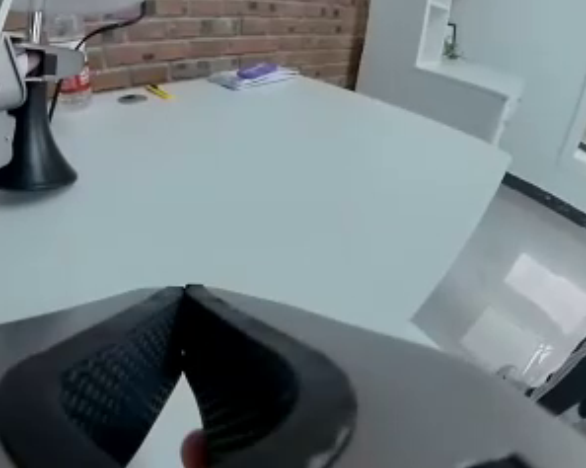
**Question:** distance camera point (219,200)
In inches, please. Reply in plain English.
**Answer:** The depth is 11.5 inches.

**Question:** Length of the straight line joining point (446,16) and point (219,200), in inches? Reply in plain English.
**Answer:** Just about 55.7 inches.

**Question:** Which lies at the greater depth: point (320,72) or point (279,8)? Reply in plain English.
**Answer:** Point (320,72).

